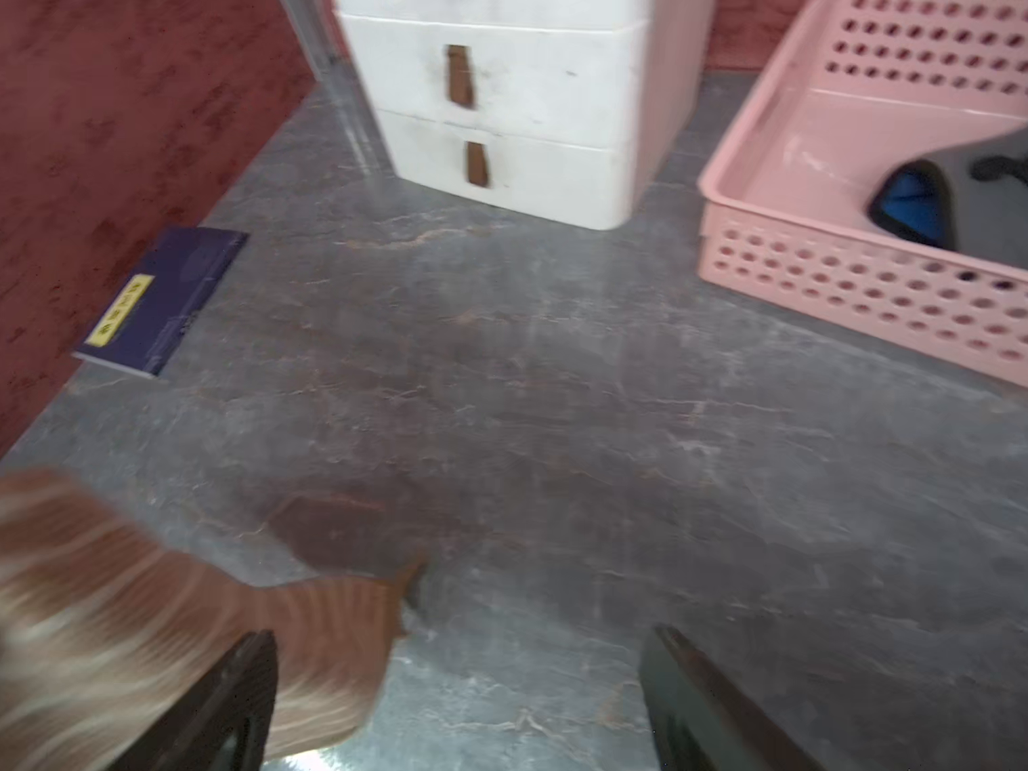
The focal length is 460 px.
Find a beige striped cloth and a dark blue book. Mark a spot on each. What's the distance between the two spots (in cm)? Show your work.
Beige striped cloth: at (15, 631), depth ≈ 10.5 cm
Dark blue book: at (137, 331), depth ≈ 49.1 cm
Offset in the image plane ≈ 26.6 cm
Depth offset = 49.1 - 10.5 = 38.6 cm
Total distance = √(offset in the image plane² + depth offset²) = √(26.6² + 38.6²) = 46.9 cm
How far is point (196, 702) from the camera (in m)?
0.074
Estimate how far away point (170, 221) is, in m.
0.604
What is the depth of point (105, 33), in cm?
48.6
